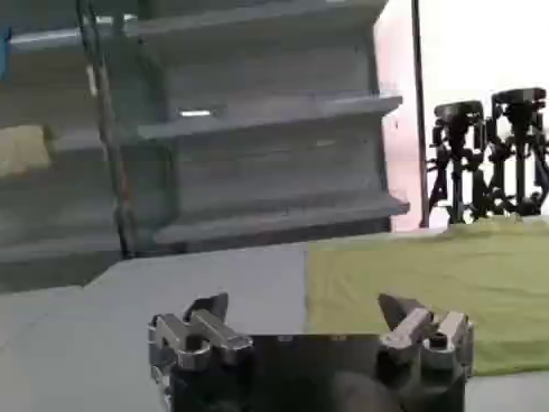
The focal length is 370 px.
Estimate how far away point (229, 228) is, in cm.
129.2
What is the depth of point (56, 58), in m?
1.340
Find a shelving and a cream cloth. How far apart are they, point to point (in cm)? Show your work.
Shelving: pixel (260, 123), depth ≈ 121.4 cm
Cream cloth: pixel (17, 149), depth ≈ 123.2 cm
Difference across the image ≈ 82.2 cm
Depth difference = 123.2 - 121.4 = 1.8 cm
Total distance = √(difference across the image² + depth difference²) = √(82.2² + 1.8²) = 82.2 cm
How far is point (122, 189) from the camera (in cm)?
116.2
